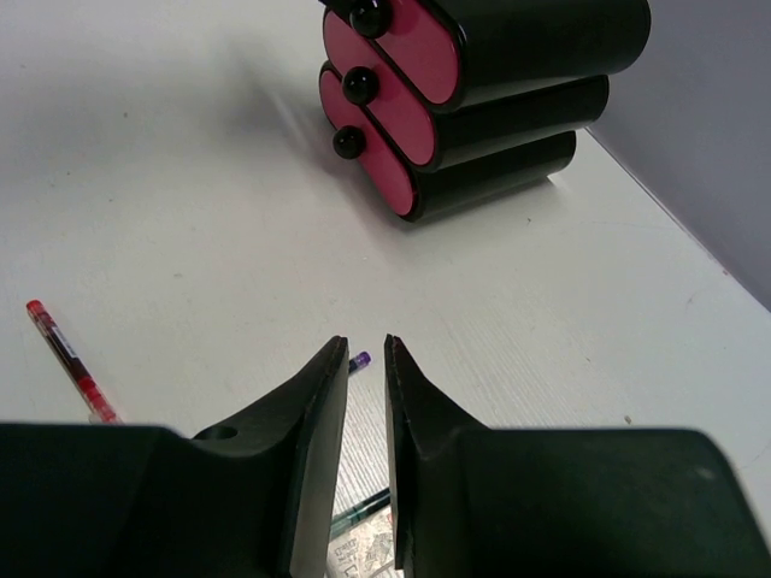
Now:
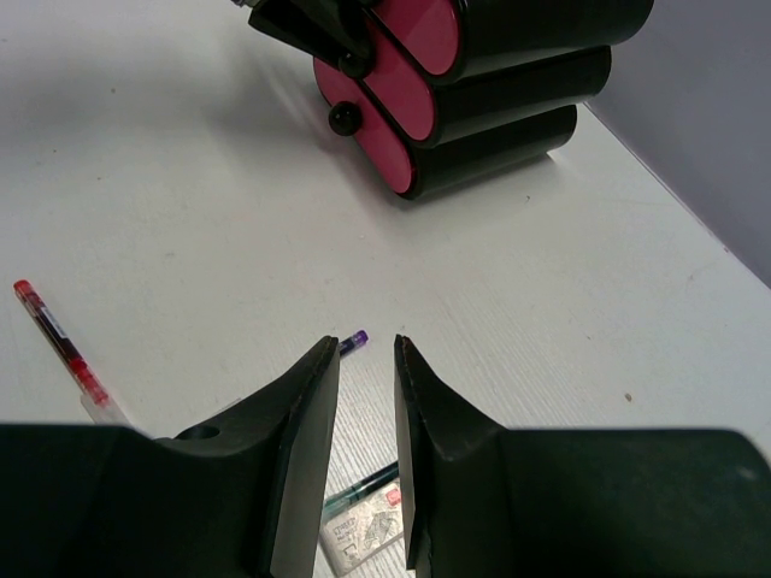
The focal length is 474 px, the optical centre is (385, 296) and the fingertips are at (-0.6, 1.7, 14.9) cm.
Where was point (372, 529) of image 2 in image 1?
[373, 550]
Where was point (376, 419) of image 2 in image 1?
[377, 440]
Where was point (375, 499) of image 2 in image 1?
[376, 520]
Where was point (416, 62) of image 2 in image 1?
[417, 90]
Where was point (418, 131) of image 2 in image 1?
[419, 156]
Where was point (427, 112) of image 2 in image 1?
[428, 138]
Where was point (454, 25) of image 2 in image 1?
[454, 57]
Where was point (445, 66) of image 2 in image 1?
[445, 96]
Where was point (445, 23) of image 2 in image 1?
[445, 55]
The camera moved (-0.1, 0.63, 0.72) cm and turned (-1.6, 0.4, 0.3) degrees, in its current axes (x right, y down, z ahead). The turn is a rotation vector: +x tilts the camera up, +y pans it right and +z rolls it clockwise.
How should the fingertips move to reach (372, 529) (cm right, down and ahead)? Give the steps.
Same point in image 1: (373, 550)
Lens distortion: small
With the camera's turn undone = (373, 550) rotated by (1.6, -0.4, -0.3) degrees = (371, 533)
Shift in y = 533 − 529 = 4 px, too small to triangulate
Depth ≈ 27.7 cm
Right of the camera ≈ -0.8 cm
Down from the camera ≈ 13.8 cm
From the fingertips = (right, down, depth) − fingertips = (-0.8, 13.8, 27.7) − (-0.6, 1.7, 14.9) = (-0.2, 12.1, 12.8) cm
Is that point where the fingertips would close? no
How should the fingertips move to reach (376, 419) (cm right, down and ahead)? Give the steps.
Same point in image 1: (377, 440)
Lens distortion: small
With the camera's turn undone = (377, 440) rotated by (1.6, -0.4, -0.3) degrees = (374, 426)
Shift in y = 426 − 419 = 7 px, too small to triangulate
Depth ≈ 32.6 cm
Right of the camera = (x − centre x) × depth ÷ focal length = (376 − 385) × 32.6 ÷ 474 = -0.6 cm
Down from the camera = (y − centre y) × depth ÷ focal length = (419 − 296) × 32.6 ÷ 474 = 8.5 cm
From the fingertips = (right, down, depth) − fingertips = (-0.6, 8.5, 32.6) − (-0.6, 1.7, 14.9) = (0.0, 6.8, 17.7) cm
Is that point where the fingertips would close? no
